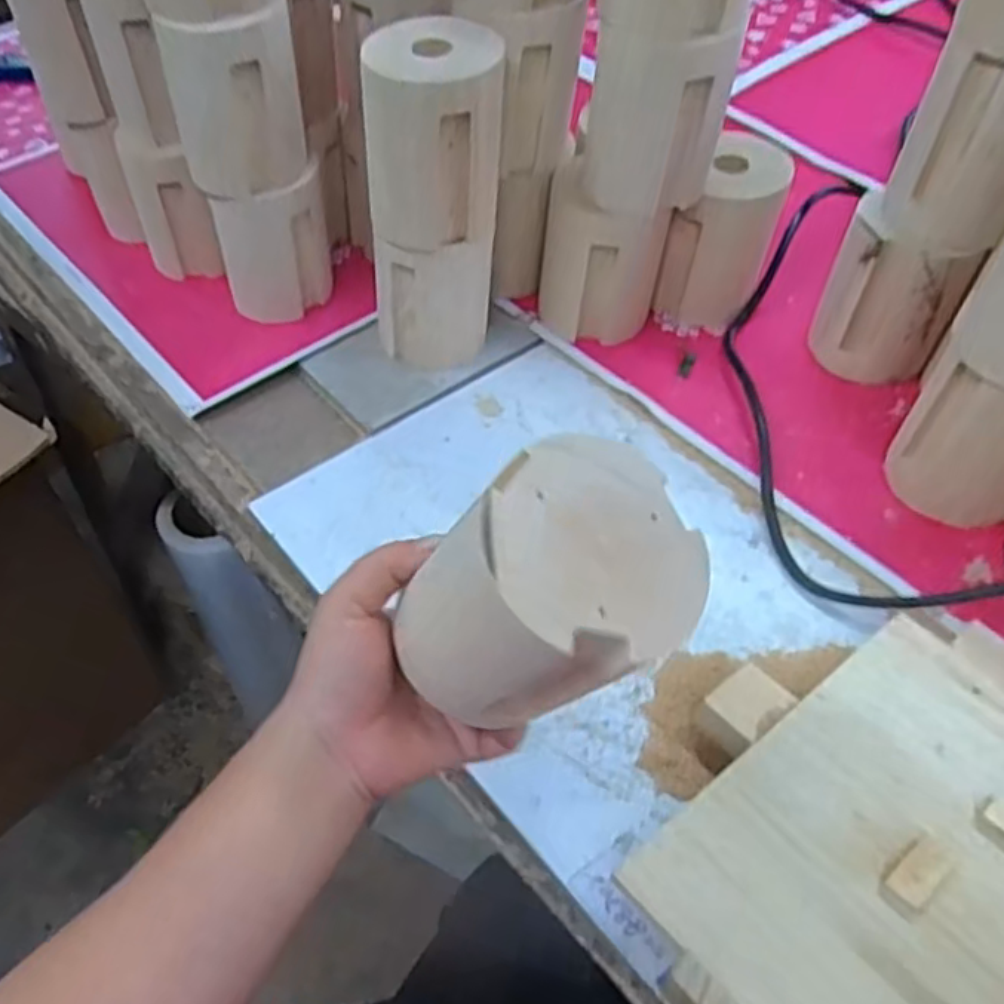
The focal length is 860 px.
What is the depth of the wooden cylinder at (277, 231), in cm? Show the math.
Endpoints: (265, 191), (295, 321)
Actual size ≈ 9.8 cm
Size in the image = √((295 - 265)² + (321 - 191)²) = 133 px
Depth = focal length × actual size / size in the image = 860 × 9.8 / 133 = 63.4 cm
